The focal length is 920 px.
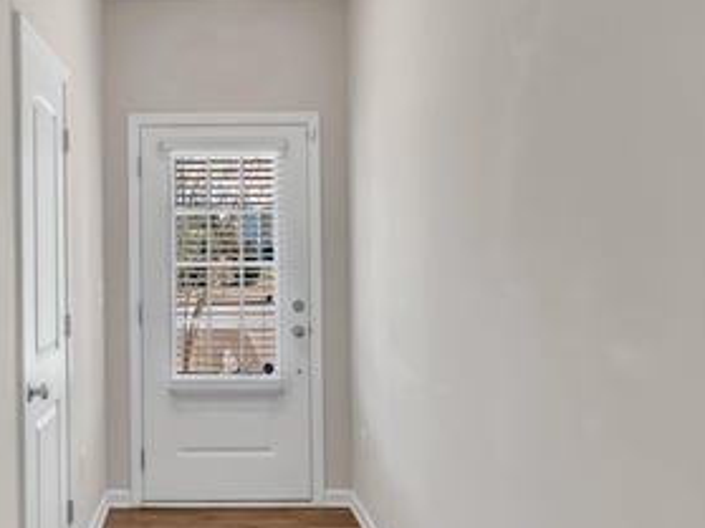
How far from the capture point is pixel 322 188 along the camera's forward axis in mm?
4892

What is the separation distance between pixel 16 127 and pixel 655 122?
179cm

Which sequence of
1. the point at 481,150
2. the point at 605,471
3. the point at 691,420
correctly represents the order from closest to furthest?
the point at 691,420 < the point at 605,471 < the point at 481,150

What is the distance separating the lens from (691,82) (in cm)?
149

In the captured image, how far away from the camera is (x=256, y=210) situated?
4.84 m

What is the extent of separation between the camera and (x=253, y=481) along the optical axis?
484 cm

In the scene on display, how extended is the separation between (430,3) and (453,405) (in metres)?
1.32

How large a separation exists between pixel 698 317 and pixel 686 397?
0.13 meters

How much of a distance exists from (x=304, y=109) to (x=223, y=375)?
57.7 inches

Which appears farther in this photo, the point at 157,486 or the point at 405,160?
the point at 157,486

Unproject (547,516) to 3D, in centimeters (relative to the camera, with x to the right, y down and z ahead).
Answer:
(41, 55, 211)

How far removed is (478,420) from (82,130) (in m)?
2.32

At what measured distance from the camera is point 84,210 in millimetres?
4111

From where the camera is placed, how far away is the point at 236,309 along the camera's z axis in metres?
4.82

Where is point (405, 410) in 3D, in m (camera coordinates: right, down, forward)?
(0.19, 0.56, 3.61)

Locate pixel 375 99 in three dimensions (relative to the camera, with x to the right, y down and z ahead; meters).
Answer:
(0.09, -0.73, 4.16)

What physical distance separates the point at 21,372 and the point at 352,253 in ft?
8.00

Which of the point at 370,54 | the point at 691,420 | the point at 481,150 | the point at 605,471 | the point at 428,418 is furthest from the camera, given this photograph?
the point at 370,54

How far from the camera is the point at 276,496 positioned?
4.86 meters

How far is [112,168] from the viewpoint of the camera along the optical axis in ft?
15.4

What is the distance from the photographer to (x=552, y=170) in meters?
2.08

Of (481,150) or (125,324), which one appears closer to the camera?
(481,150)

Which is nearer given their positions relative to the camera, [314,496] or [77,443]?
[77,443]
